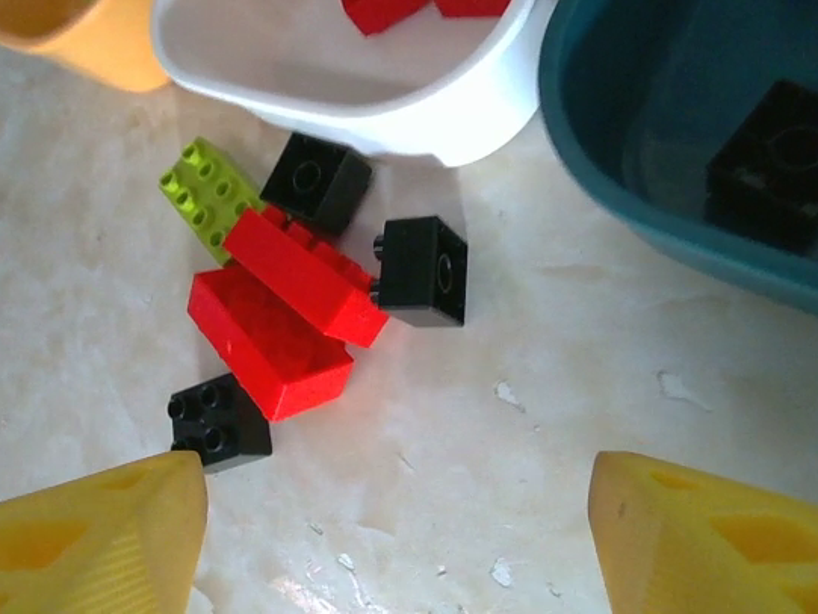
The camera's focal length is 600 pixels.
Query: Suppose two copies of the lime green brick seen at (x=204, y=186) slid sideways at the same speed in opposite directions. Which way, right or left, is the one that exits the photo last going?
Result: right
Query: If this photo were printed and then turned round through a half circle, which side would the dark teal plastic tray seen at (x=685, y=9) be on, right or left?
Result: left
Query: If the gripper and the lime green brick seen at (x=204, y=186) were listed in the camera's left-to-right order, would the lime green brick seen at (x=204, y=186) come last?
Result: no
